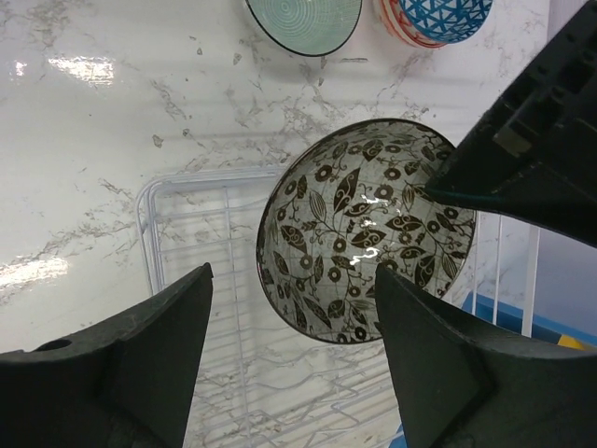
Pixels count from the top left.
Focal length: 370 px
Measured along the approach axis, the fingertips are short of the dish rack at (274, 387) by 0.044 m.
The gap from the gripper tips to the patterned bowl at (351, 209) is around 0.082 m.
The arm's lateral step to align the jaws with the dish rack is 0.023 m left.
